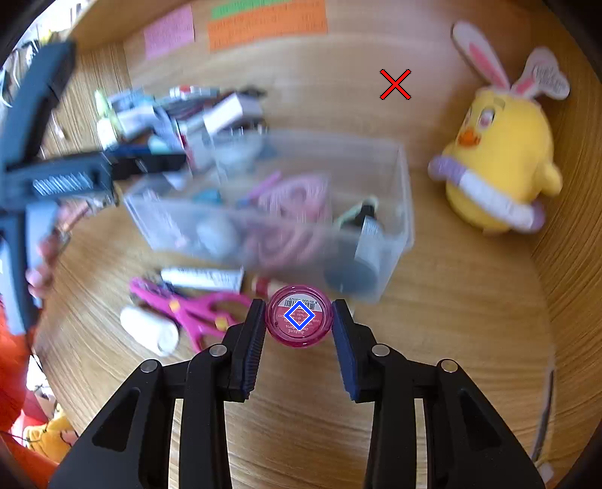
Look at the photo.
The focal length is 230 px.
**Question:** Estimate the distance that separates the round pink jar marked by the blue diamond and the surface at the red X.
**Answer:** About 330 millimeters, straight-line.

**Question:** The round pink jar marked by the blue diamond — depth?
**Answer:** Estimated at 111 millimeters.

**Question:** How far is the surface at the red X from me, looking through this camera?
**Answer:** Somewhere near 247 millimeters.

